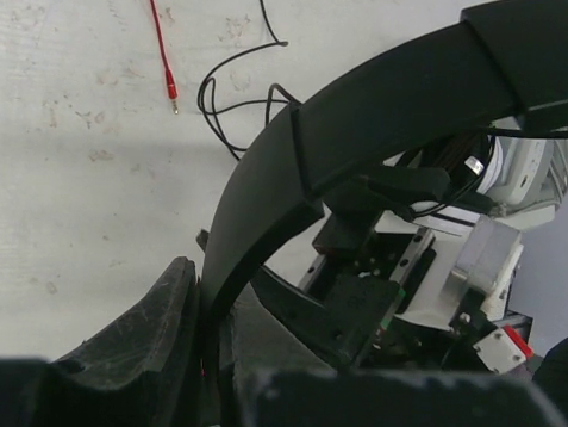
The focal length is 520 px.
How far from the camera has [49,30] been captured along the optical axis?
0.388 metres

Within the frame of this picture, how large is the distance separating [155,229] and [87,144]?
10.2 centimetres

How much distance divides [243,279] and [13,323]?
407mm

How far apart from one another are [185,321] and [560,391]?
0.131 m

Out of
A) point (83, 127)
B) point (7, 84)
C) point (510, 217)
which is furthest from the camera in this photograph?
point (510, 217)

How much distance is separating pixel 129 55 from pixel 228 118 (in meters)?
0.112

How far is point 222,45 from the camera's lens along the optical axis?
47.6 centimetres

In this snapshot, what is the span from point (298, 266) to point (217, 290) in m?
0.493

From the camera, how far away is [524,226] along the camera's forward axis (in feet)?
2.203

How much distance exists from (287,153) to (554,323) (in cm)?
88.3

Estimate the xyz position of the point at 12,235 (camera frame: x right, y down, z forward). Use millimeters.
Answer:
(-225, 18, 404)

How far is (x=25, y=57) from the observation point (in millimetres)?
382

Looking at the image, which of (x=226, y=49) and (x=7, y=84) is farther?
(x=226, y=49)

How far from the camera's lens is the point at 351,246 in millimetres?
367

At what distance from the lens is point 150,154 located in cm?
45.8

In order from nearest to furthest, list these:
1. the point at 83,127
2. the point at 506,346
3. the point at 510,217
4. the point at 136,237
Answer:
the point at 506,346
the point at 83,127
the point at 136,237
the point at 510,217

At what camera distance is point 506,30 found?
0.077 meters

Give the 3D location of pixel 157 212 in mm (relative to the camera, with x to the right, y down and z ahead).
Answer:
(-119, -1, 475)

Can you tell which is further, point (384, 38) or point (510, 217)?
point (510, 217)

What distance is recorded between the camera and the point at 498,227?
0.964 ft

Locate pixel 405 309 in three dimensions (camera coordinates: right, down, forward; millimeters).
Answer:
(72, 57, 319)

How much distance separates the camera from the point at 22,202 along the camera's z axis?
40.4cm
